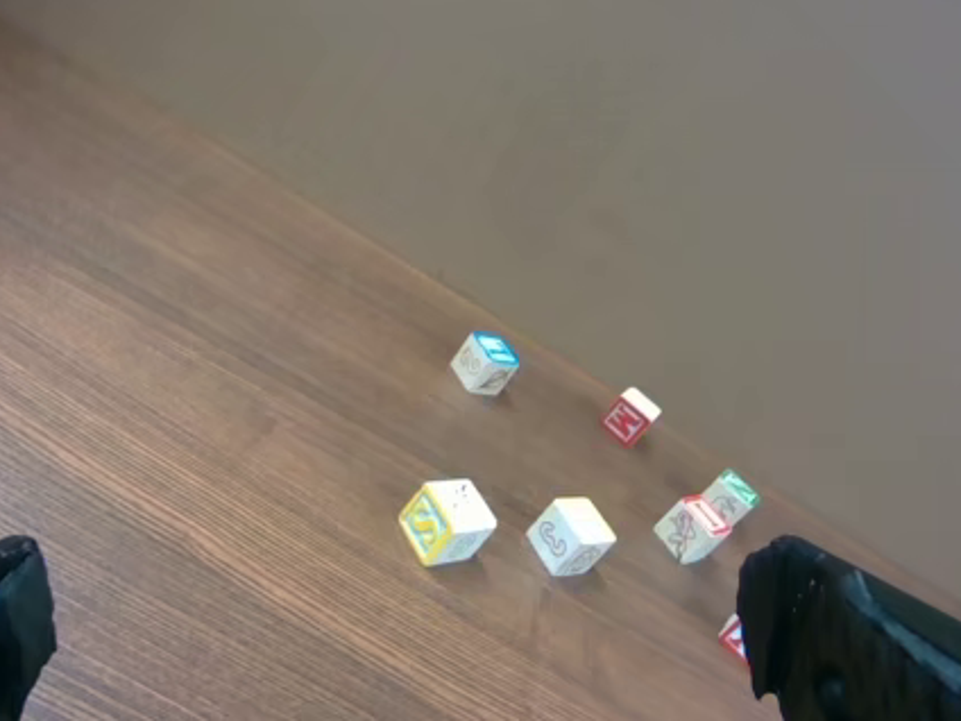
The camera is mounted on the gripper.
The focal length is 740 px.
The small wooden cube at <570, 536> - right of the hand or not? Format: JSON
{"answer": true}

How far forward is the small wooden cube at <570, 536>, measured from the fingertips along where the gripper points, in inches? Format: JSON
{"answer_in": 8.8}

